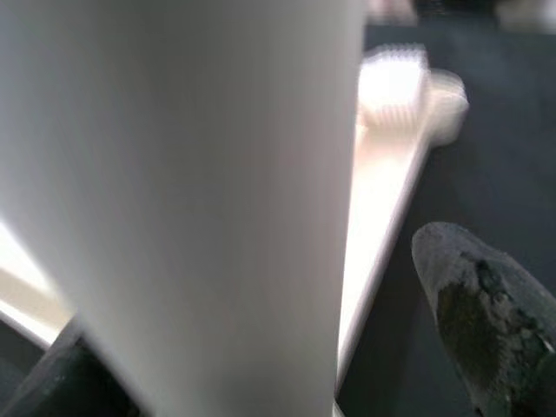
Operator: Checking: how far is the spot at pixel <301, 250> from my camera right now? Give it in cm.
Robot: approximately 5 cm
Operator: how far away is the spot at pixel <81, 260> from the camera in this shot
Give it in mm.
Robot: approximately 45 mm
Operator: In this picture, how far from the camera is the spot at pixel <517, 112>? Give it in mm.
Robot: approximately 343 mm
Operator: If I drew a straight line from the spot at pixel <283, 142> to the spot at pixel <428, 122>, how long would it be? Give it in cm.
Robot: approximately 28 cm
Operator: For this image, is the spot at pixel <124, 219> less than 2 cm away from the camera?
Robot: no
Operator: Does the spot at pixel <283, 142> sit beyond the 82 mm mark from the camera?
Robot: no
